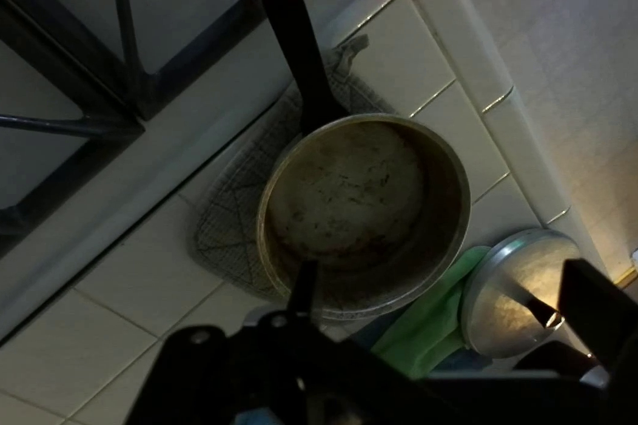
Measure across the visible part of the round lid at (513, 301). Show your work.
Physical size ≈ 14.9 cm
Edge pixels: (498, 358), (533, 228)
Size in pixels = sqrt((533 - 498)^2 + (358 - 228)^2) = 135 px
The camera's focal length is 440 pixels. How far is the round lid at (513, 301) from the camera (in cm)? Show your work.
Distance from the camera = focal length * physical size / size in pixels = 440 * 14.9 / 135 = 48.6 cm
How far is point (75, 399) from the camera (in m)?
0.39
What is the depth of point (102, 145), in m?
0.31
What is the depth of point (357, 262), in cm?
39.9
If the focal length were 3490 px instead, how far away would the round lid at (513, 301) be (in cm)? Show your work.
Distance from the camera = focal length * physical size / size in pixels = 3490 * 14.9 / 135 = 385.2 cm
